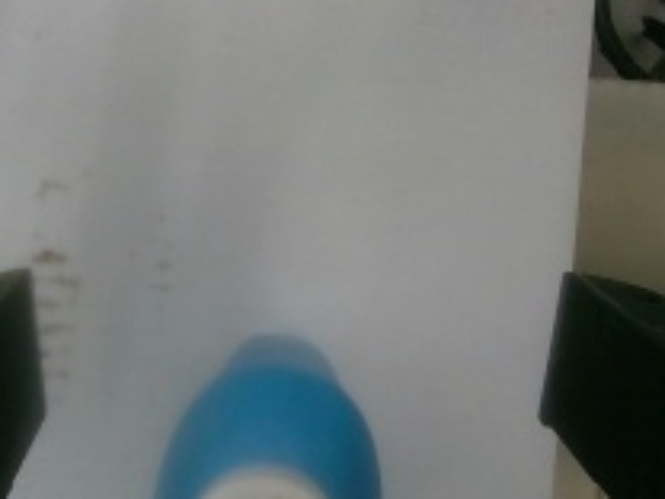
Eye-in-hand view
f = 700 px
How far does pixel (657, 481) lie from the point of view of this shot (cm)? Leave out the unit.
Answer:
8.7
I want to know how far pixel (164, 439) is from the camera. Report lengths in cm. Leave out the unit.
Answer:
30.6
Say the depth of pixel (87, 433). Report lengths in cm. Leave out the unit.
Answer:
30.3
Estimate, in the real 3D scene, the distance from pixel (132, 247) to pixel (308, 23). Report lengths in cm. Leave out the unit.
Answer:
13.2
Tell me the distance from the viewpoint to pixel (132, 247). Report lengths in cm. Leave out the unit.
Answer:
31.3
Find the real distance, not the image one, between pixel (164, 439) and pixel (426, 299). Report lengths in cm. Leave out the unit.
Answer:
13.5
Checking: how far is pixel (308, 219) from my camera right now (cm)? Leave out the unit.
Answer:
32.1
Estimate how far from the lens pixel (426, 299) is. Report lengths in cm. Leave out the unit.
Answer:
32.2
